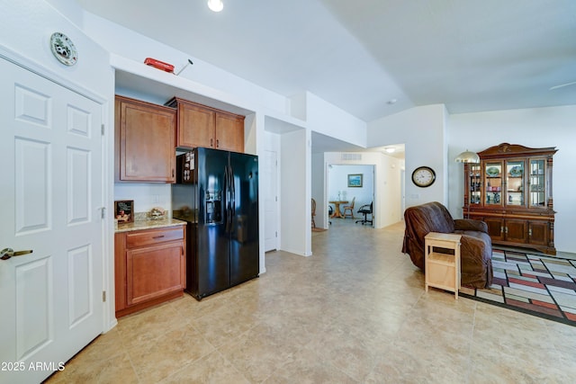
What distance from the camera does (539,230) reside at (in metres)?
4.35

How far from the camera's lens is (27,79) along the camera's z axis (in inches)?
55.4

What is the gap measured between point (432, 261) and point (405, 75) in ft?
10.1

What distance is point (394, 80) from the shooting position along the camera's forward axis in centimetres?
408

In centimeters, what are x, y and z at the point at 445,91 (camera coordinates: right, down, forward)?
(303, -194, 431)

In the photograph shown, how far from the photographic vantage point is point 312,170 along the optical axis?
7414 mm

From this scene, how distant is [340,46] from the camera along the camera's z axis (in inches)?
124

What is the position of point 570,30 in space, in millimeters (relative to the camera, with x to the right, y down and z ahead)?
(3178, -1825, 2518)

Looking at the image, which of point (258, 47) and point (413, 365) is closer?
point (413, 365)

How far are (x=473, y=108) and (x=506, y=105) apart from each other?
54cm

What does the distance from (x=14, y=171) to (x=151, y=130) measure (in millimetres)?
1341

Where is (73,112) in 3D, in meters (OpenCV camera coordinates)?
(-1.65, -0.61, 1.71)

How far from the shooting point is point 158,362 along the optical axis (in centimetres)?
166

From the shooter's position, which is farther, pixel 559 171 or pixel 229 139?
pixel 559 171

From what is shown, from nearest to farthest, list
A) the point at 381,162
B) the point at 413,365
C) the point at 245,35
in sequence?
the point at 413,365
the point at 245,35
the point at 381,162

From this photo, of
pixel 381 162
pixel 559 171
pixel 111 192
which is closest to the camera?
pixel 111 192

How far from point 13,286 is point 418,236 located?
12.9 feet

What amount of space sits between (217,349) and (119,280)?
3.92 feet

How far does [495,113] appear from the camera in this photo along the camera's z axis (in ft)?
16.7

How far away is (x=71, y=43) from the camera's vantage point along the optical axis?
5.51 ft

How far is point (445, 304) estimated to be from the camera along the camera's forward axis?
249cm

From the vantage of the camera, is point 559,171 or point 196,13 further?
point 559,171

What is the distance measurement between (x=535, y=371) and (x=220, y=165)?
3.20 m
